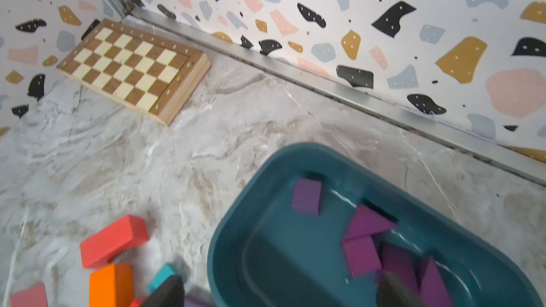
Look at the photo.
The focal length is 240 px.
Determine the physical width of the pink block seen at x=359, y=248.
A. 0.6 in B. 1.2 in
B
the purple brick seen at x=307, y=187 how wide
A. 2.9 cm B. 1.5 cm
A
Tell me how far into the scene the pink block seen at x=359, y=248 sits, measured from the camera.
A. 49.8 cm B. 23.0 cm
B
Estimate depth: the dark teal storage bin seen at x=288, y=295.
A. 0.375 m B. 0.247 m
B
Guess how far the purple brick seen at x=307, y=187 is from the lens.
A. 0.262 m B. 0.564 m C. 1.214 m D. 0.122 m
A
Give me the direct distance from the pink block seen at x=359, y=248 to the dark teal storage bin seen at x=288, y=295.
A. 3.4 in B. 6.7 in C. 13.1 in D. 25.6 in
A
